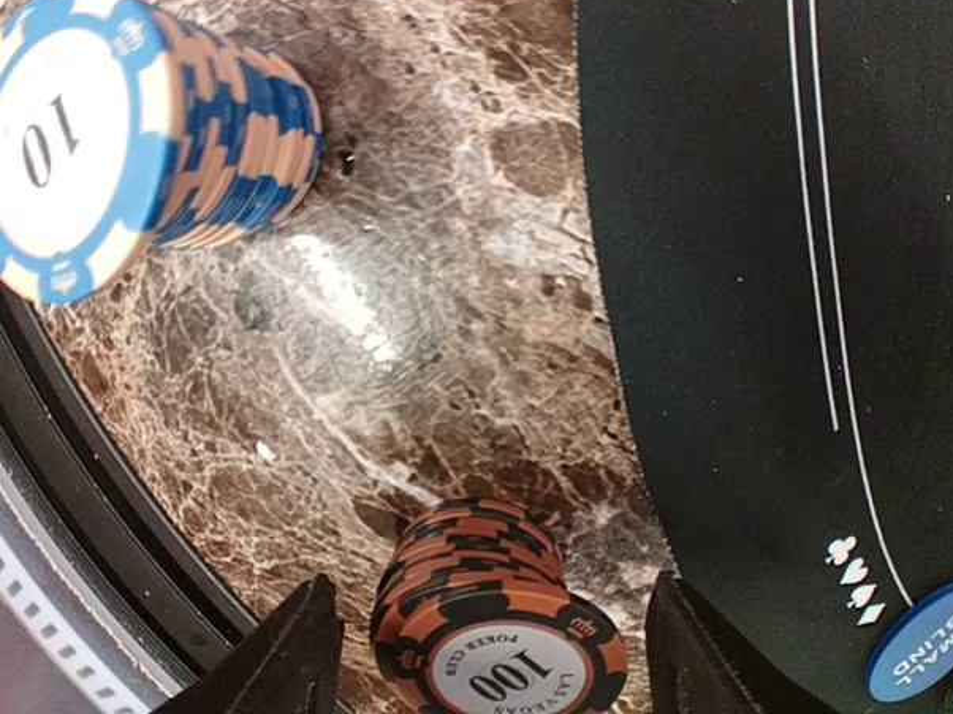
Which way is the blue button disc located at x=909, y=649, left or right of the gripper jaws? Right.
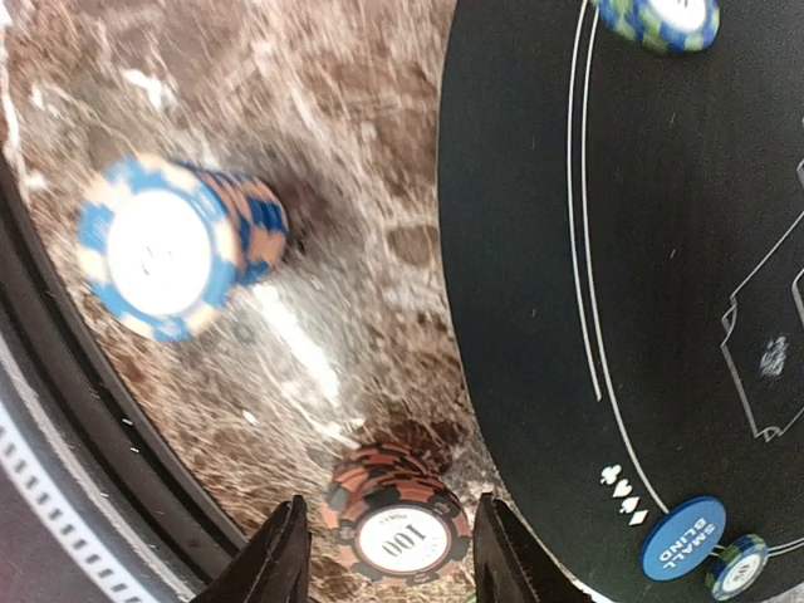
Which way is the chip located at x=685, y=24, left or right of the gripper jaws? Right.
